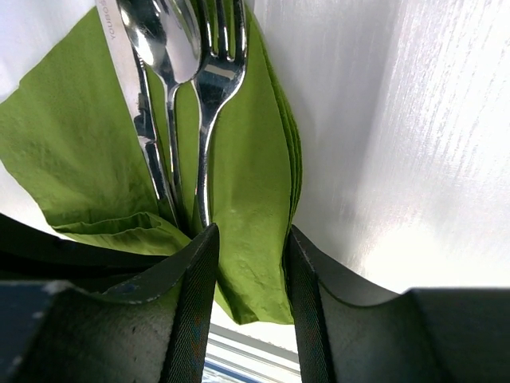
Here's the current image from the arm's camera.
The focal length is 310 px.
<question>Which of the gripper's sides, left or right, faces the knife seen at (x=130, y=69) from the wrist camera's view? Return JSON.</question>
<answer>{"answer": "left"}</answer>
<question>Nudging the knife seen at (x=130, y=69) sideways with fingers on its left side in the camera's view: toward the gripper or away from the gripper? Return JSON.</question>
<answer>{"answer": "toward the gripper"}</answer>
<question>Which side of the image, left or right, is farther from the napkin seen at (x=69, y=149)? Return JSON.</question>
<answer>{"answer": "right"}</answer>
